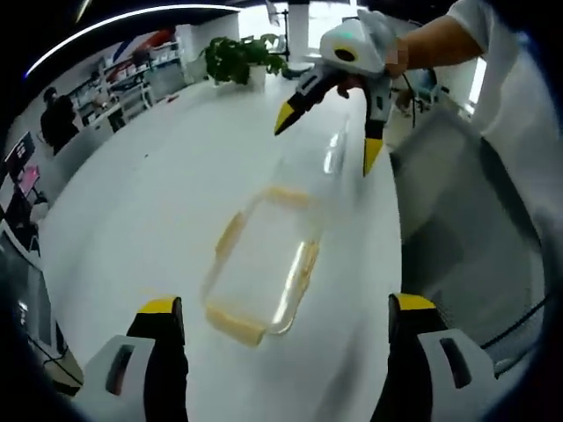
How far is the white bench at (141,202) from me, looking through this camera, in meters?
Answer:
0.287m
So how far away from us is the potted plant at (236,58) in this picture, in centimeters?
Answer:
53.6cm
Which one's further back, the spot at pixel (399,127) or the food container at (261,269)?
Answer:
the spot at pixel (399,127)
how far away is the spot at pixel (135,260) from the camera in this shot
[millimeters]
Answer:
212mm
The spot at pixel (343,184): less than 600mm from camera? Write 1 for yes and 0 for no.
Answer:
1
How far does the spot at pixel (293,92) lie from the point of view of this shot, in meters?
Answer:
0.648m
